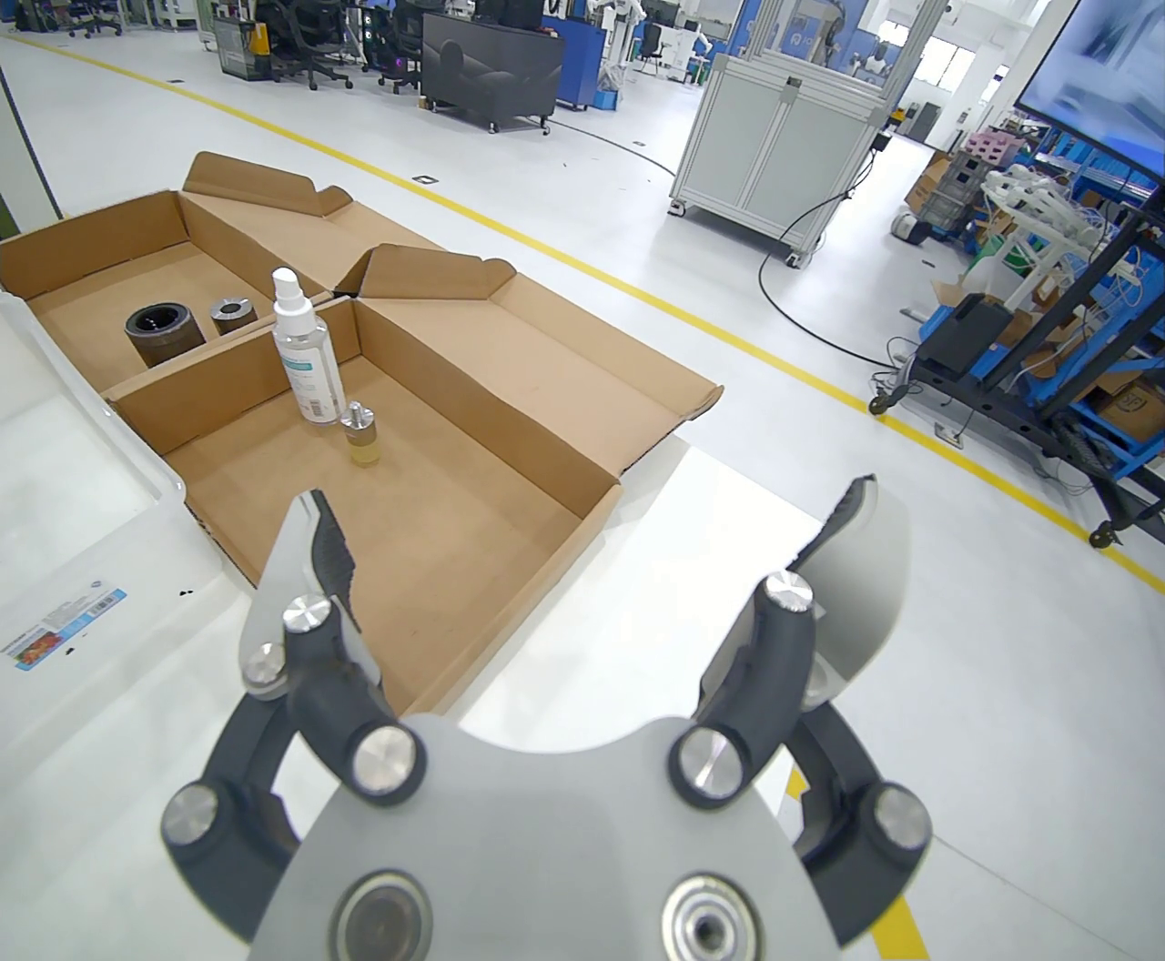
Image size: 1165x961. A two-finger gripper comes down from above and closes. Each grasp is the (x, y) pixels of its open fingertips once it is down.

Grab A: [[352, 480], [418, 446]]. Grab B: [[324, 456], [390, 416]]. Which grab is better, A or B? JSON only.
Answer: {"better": "B", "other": "misses"}

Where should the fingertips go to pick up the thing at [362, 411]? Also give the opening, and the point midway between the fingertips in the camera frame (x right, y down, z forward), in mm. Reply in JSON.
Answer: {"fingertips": [[335, 443], [389, 433]], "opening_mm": 45, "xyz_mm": [-183, -21, 376]}

